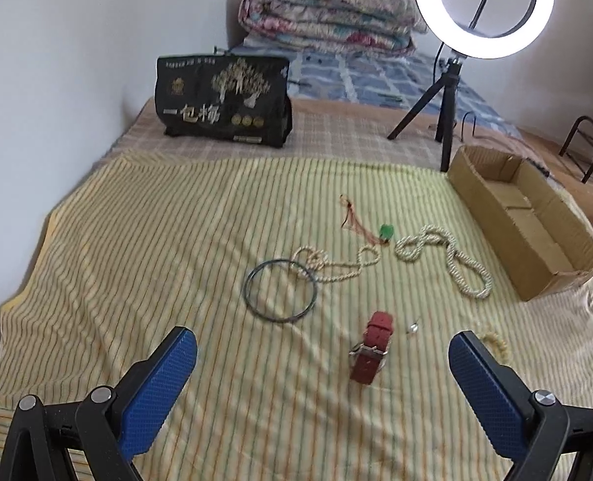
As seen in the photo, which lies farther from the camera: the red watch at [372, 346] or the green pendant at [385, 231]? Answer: the green pendant
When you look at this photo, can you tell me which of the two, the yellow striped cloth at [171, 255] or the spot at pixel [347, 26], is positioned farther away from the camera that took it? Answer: the spot at pixel [347, 26]
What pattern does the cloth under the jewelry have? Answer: Striped
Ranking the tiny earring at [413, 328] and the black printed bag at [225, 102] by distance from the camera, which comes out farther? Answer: the black printed bag
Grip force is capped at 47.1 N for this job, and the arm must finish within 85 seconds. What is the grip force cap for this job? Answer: The grip force cap is 47.1 N.
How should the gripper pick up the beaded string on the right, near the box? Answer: Pinch gently and lift slowly.
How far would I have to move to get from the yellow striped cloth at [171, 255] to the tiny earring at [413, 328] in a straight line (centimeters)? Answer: 26.6 centimetres
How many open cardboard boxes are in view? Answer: There is one open cardboard box.
